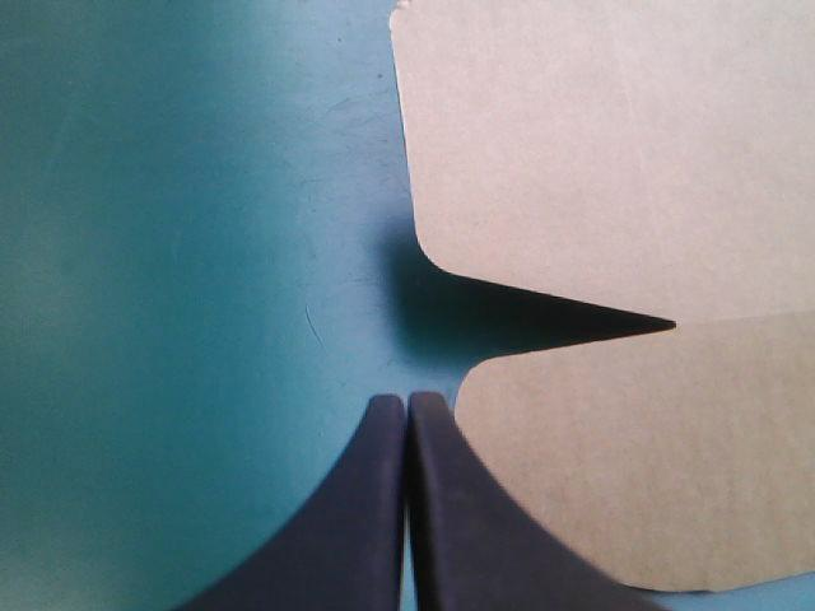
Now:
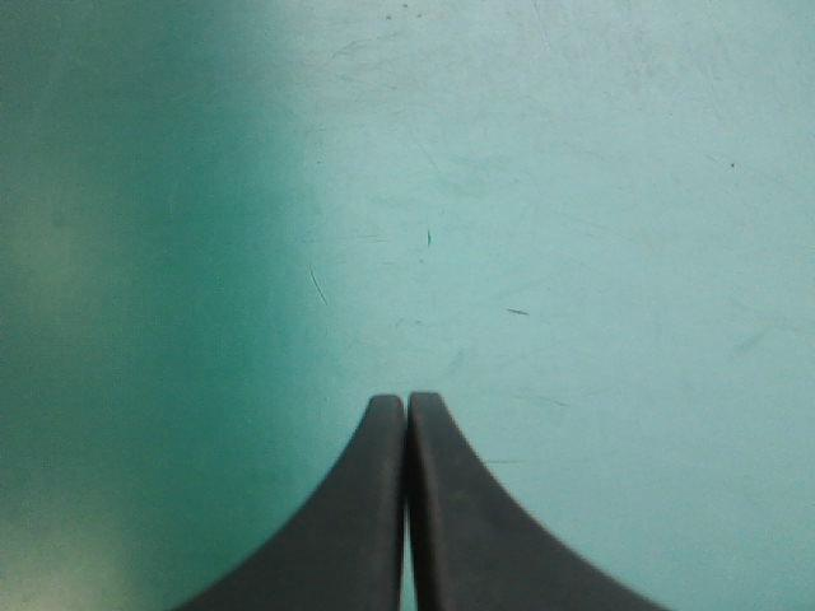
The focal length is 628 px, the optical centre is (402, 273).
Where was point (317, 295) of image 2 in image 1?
[312, 336]
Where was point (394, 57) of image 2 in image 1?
[384, 113]
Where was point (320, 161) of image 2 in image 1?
[315, 209]
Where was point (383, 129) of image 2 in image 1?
[375, 179]
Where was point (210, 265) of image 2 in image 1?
[211, 308]
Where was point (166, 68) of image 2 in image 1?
[171, 122]
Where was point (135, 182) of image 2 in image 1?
[140, 230]
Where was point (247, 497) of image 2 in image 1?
[244, 530]
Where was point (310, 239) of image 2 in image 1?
[305, 283]
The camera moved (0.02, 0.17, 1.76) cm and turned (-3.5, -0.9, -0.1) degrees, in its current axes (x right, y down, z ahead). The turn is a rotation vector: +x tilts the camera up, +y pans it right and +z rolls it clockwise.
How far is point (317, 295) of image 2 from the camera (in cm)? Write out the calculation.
In image 1: (312, 336)
Lens distortion: small
Corrected for the turn = (312, 336) rotated by (3.5, 0.9, 0.1) degrees = (322, 297)
Parallax in x = 322 - 317 = 5 px, too small to triangulate
Estimated depth ~ 27.0 cm
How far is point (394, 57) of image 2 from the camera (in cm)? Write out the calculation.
In image 1: (384, 113)
Lens distortion: small
Corrected for the turn = (384, 113) rotated by (3.5, 0.9, 0.1) degrees = (394, 71)
Parallax in y = 71 - 57 = 14 px
Pixels from centre = 71 - 273 = -202 px
Depth = (focal length * move down - pixels from centre * move ahead) / parallax = (628 * 0.17 - (-202) * 1.76) / 14 = (106.76 - (-355.52)) / 14 = 462.28 / 14 = 33.0 cm
